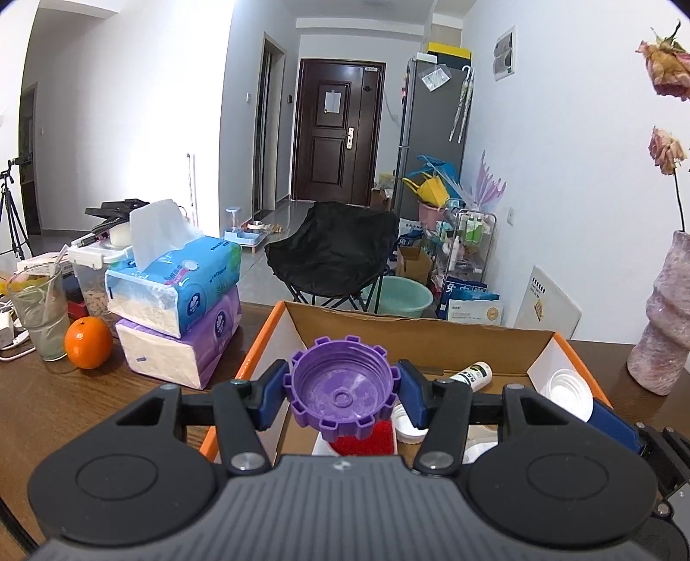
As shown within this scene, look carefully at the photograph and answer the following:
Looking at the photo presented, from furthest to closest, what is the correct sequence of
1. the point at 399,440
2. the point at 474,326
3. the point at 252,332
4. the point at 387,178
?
the point at 387,178 > the point at 252,332 > the point at 474,326 > the point at 399,440

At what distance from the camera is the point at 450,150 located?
8.239 ft

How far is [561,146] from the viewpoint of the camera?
102.7 centimetres

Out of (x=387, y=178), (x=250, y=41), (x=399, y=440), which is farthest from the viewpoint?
(x=387, y=178)

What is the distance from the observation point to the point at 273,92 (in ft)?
10.80

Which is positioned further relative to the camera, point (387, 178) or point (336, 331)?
point (387, 178)

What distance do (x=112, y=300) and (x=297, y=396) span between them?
0.855 ft

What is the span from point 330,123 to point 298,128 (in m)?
0.46

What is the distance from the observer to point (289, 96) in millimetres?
3609

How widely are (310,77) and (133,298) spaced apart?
14.812 ft

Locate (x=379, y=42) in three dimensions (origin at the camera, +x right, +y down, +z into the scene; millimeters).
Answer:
(478, -3269, 3378)

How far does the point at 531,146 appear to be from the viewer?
1.29 metres

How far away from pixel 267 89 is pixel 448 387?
386.0 cm

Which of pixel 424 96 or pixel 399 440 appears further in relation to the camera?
pixel 424 96

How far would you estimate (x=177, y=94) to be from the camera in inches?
78.91

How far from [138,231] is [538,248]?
56.81 inches

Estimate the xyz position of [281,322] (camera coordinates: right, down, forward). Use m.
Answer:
(-0.062, 0.034, 0.315)

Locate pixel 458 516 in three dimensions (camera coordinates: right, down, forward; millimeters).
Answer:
(20, 39, 42)

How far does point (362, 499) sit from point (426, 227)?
8.479ft

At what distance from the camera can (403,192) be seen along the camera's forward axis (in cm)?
270.8

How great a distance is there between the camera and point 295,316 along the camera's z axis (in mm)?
343

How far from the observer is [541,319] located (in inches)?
43.99

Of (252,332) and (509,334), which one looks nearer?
(509,334)
